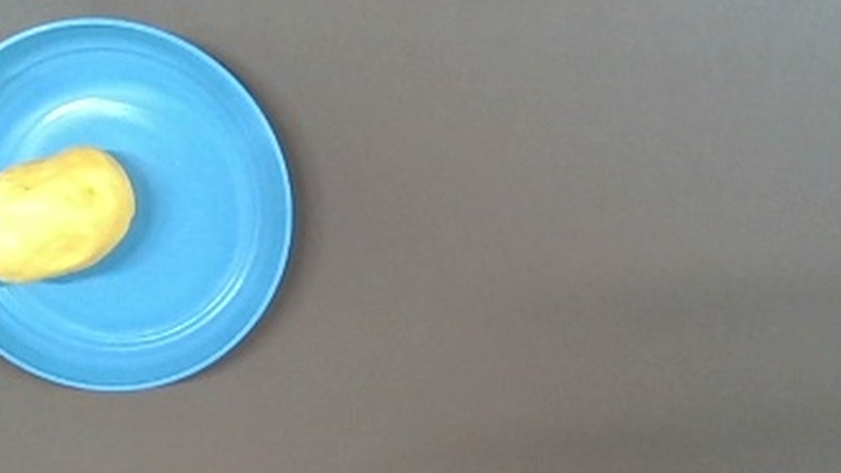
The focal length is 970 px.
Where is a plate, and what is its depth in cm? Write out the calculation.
Location: (203, 266)
Edges: (103, 18), (103, 391)
Span in pixels = 391 - 18 = 373 px
Real span ~ 19.9 cm
Distance = focal length * real span / span in pixels = 970 * 19.9 / 373 = 51.8 cm
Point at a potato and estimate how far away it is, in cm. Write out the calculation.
Location: (46, 216)
Edges: (30, 160), (65, 273)
Span in pixels = sqrt((65 - 30)**2 + (273 - 160)**2) = 118 px
Real span ~ 5.9 cm
Distance = focal length * real span / span in pixels = 970 * 5.9 / 118 = 48.5 cm
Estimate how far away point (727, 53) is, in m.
0.530
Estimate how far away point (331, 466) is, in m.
0.586
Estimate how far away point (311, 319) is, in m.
0.560
